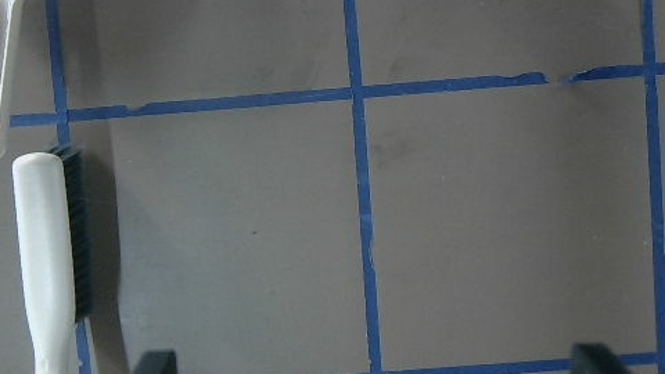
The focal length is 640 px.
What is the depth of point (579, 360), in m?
0.140
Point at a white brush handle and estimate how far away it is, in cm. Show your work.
Pixel: (38, 173)
Edges: (26, 299), (74, 296)
Span in pixels = √((74 - 26)² + (299 - 296)²) = 48 px
Physical span ≈ 3.5 cm
Depth = focal length · physical span / span in pixels = 640 · 3.5 / 48 = 46.7 cm
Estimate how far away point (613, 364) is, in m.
0.132
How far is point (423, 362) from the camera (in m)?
0.531
